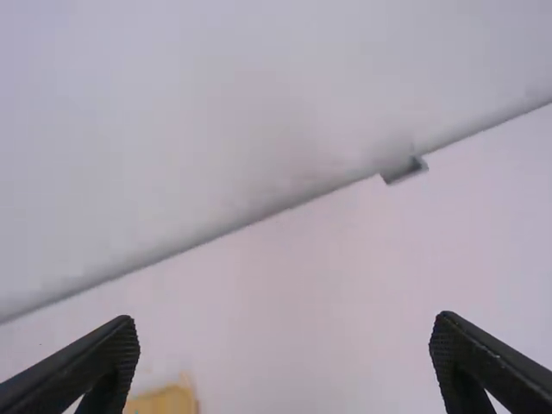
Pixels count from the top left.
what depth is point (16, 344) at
19.4 inches
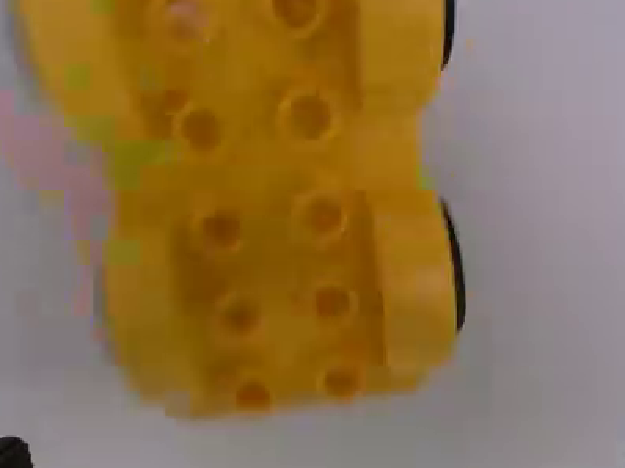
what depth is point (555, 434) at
5.8 inches
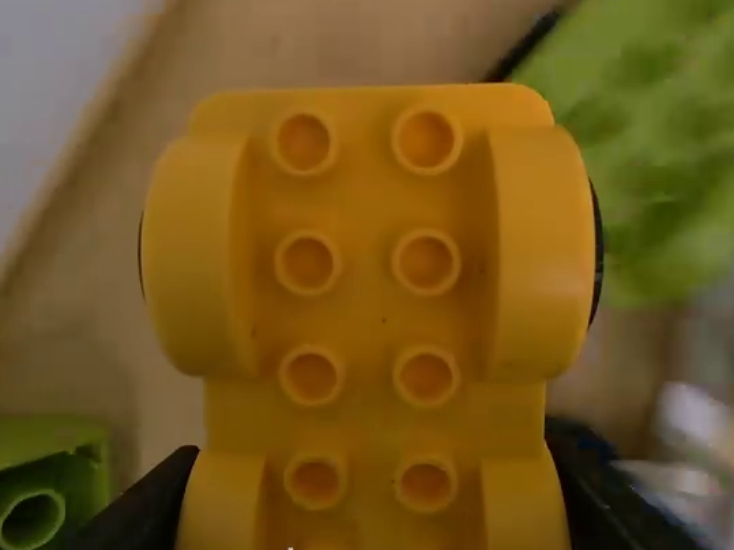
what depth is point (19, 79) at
4.8 inches
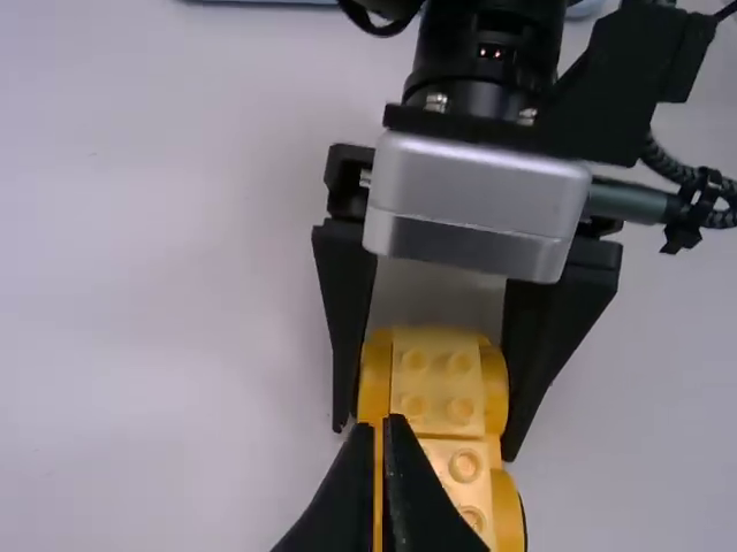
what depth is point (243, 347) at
8.1 inches
